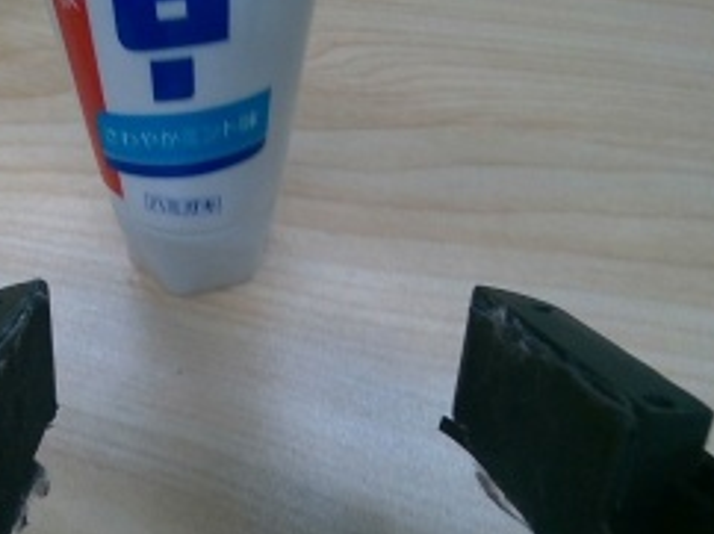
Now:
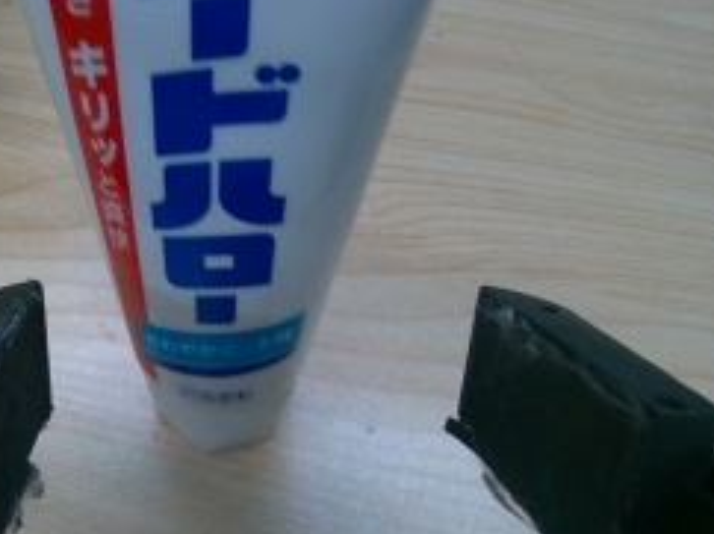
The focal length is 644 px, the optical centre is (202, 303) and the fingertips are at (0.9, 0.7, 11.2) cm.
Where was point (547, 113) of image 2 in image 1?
out of view
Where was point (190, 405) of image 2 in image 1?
[159, 225]
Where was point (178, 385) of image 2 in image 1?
[143, 194]
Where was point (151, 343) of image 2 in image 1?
[111, 141]
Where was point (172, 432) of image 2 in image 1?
[145, 276]
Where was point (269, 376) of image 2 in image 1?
[239, 184]
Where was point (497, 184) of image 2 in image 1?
[488, 44]
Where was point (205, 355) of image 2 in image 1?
[166, 148]
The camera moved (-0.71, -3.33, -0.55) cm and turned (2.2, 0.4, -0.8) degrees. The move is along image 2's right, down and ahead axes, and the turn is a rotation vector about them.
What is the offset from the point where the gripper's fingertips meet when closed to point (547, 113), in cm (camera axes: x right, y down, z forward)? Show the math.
Same point in image 1: out of view, so can't triangulate
Depth by eye ~ 23.0 cm
Right of the camera = (x - centre x) * depth / focal length = (547 - 202) * 23.0 / 644 = 12.3 cm
Down from the camera = (y - centre y) * depth / focal length = (113 - 303) * 23.0 / 644 = -6.8 cm
Offset = (right, down, depth) - fingertips = (12.3, -6.8, 23.0) - (0.9, 0.7, 11.2) = (11.4, -7.5, 11.8) cm
Would the fingertips close on that exact spot? no
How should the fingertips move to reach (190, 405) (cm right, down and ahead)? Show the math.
Same point in image 1: (159, 225)
Lens distortion: small
Corrected for the turn = (159, 225) rotated by (-2.2, -0.4, 0.8) degrees = (156, 249)
Shift in y = 249 - 405 = -156 px
Pixels from centre = 249 - 303 = -54 px
Depth = (focal length * move down - pixels from centre * move ahead) / shift = (644 * (-3.33) - (-54) * (-0.55)) / (-156) = (-2144.52 - 29.7) / (-156) = -2174.22 / (-156) = 13.9 cm
Right of the camera = (x - centre x) * depth / focal length = (190 - 202) * 13.9 / 644 = -0.3 cm
Down from the camera = (y - centre y) * depth / focal length = (405 - 303) * 13.9 / 644 = 2.2 cm
Offset = (right, down, depth) - fingertips = (-0.3, 2.2, 13.9) - (0.9, 0.7, 11.2) = (-1.2, 1.5, 2.7) cm
Would the fingertips close on that exact spot? no
